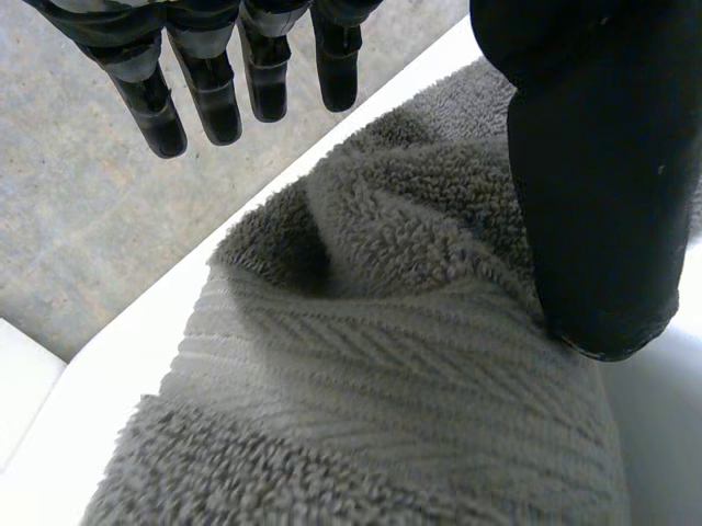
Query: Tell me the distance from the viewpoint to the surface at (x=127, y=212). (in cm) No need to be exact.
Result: It's roughly 62 cm from the lens.
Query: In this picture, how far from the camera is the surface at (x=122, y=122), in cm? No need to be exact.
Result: I'd say 59 cm.
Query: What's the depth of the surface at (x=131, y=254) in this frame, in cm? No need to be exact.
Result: Maybe 64 cm.
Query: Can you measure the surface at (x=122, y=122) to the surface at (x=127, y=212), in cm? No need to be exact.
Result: About 13 cm, straight-line.
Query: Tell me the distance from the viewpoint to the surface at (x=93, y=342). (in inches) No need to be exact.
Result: 25 in from the camera.
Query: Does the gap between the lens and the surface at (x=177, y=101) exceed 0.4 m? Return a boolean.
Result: true
